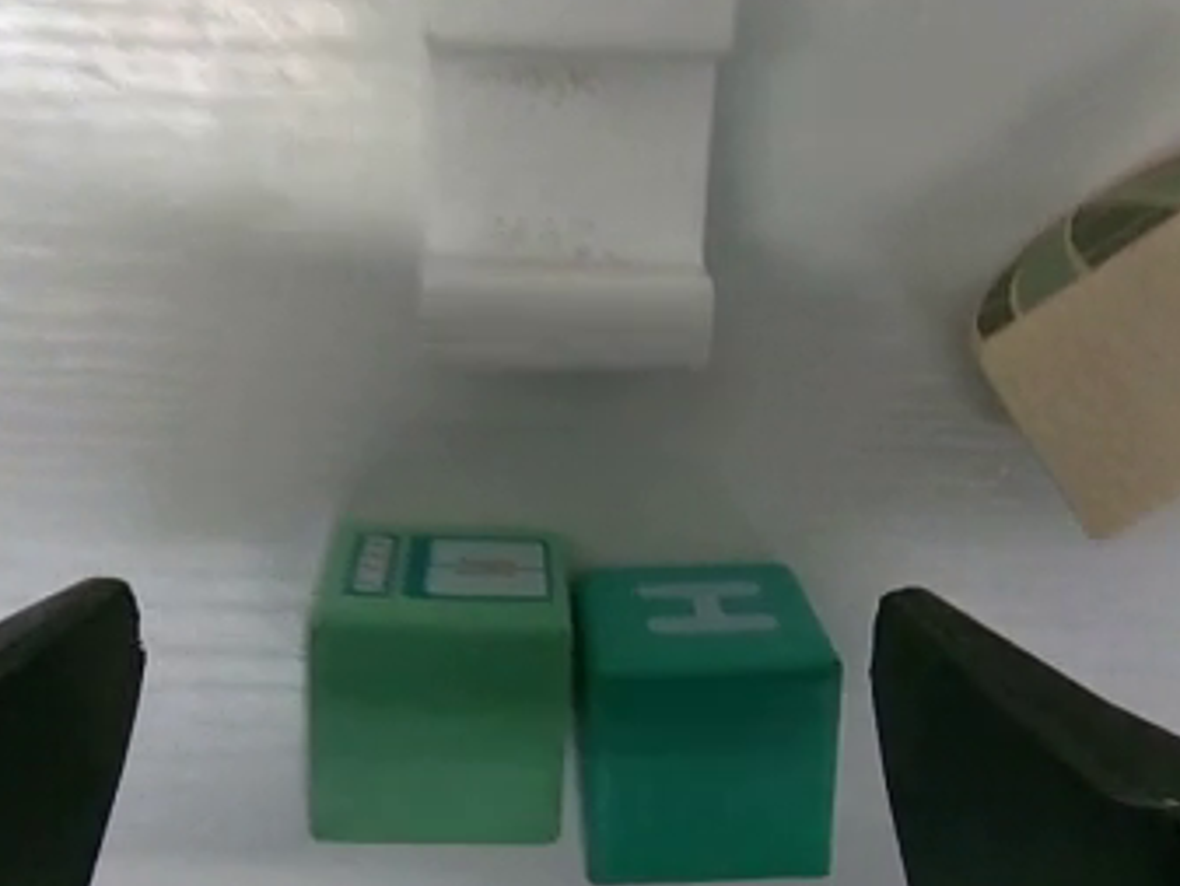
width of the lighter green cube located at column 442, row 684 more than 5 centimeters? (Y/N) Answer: N.
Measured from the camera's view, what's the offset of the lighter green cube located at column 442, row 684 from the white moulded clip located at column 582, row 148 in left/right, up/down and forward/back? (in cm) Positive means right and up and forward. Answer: -1.5, -5.8, +0.7
